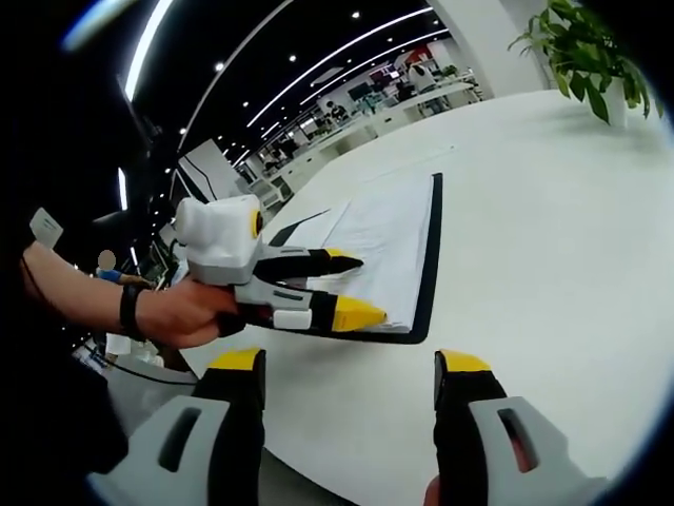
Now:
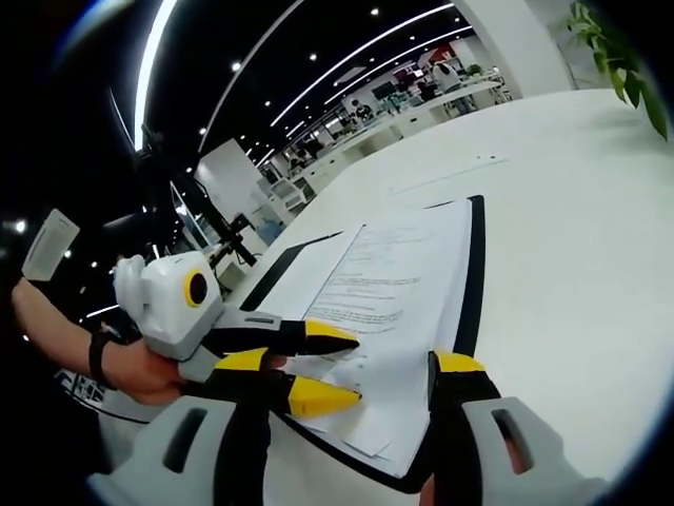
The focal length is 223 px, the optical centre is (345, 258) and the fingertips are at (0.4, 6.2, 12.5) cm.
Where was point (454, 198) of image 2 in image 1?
[419, 180]
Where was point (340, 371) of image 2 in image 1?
[356, 285]
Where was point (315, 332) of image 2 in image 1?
[336, 254]
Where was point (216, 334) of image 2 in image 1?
[262, 264]
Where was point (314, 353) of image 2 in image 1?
[333, 272]
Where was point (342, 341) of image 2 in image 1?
[354, 260]
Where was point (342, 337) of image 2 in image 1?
[354, 258]
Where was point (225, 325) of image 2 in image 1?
[268, 256]
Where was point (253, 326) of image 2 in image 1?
[289, 255]
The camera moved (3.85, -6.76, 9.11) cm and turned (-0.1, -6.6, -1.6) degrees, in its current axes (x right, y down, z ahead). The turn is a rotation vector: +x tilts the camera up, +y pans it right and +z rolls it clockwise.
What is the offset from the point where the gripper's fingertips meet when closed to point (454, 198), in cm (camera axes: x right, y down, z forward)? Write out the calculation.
In image 1: (419, 180)
Lens distortion: too large to triangulate
Estimated depth ≈ 28.7 cm
Right of the camera ≈ 15.8 cm
Down from the camera ≈ -8.6 cm
From the fingertips = (right, down, depth) - fingertips = (15.8, -8.6, 28.7) - (0.4, 6.2, 12.5) = (15.4, -14.8, 16.2) cm
Would the fingertips close on that exact spot? no
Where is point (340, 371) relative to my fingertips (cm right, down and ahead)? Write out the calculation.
In image 1: (356, 285)
Lens distortion: too large to triangulate
Estimated depth ≈ 16.9 cm
Right of the camera ≈ -0.4 cm
Down from the camera ≈ 9.4 cm
From the fingertips = (right, down, depth) - fingertips = (-0.4, 9.4, 16.9) - (0.4, 6.2, 12.5) = (-0.8, 3.2, 4.4) cm
Would the fingertips close on that exact spot? no
